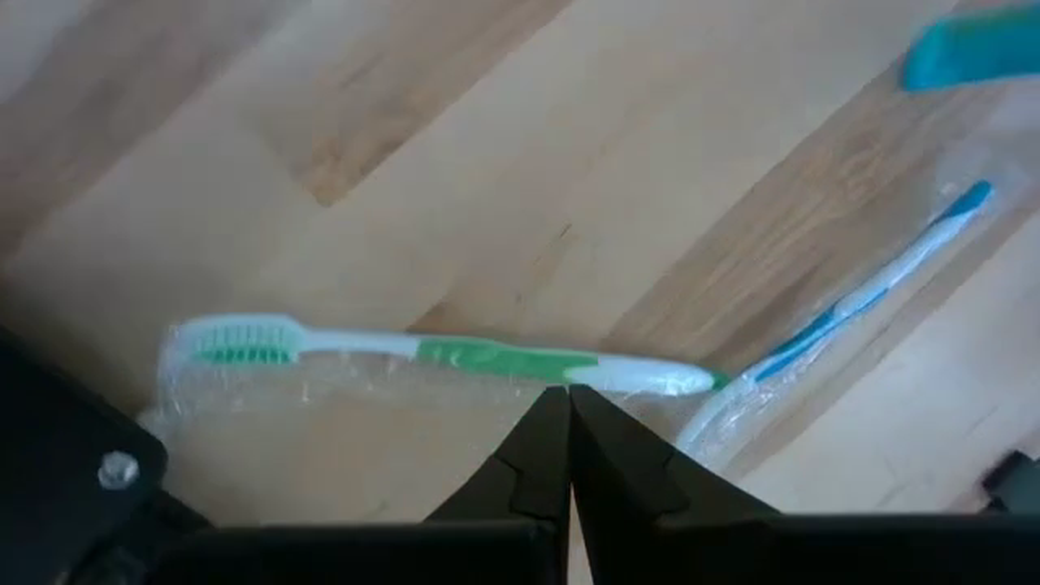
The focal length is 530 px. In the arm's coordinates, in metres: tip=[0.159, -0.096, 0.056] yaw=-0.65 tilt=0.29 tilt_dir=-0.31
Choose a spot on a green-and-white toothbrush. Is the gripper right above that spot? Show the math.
Green-and-white toothbrush: at (439, 351)
Where the gripper would land: (498, 303)
Error right in the picture ≈ -0.020 m
Error up in the picture ≈ -0.015 m
Picture right, in the arm's axes = (cos(yaw), sin(yaw)) = (cos(-0.65), sin(-0.65)) = (0.796, -0.605)
Picture up, in the arm's axes = (-sin(yaw), cos(yaw)) = (0.605, 0.796)
Move = error right × picture right + error up × picture up = -0.020 × (0.796, -0.605) + (-0.015) × (0.605, 0.796) = (-0.025, 0.000) m
New position = tip + move = (0.159, -0.096) + (-0.025, 0.000) = (0.134, -0.096) m
Distance to move = √((-0.025)² + 0.000²) = 0.025 m
Lined up (within 0.02 m)? 0.025 ≥ 0.02, so no
